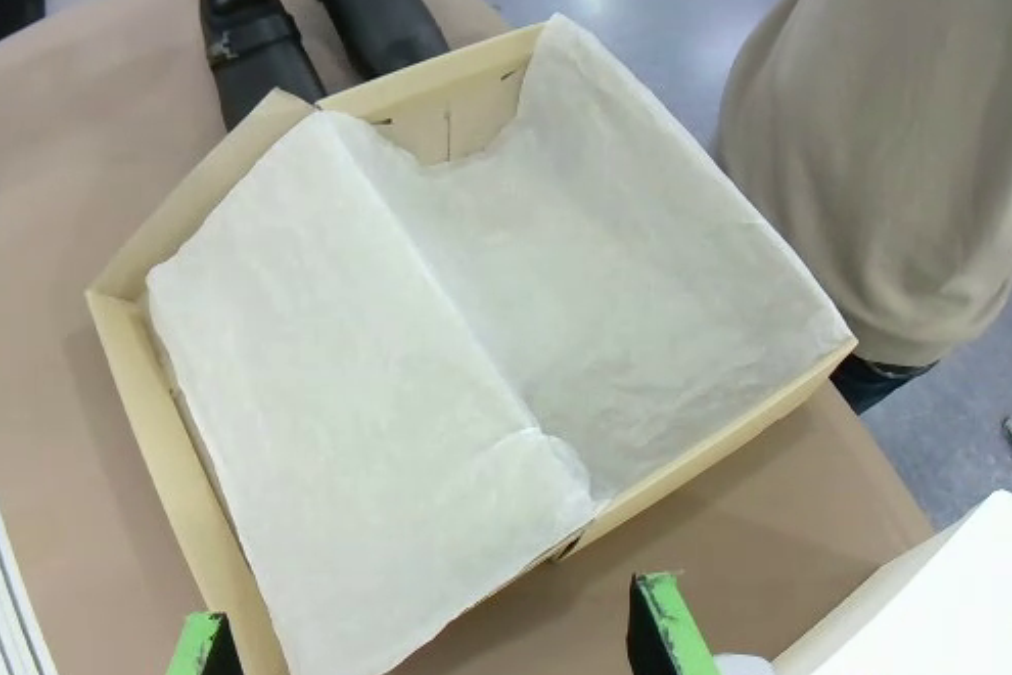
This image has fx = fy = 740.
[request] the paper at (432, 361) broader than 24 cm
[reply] Yes.
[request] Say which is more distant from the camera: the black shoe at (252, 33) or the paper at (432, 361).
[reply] black shoe
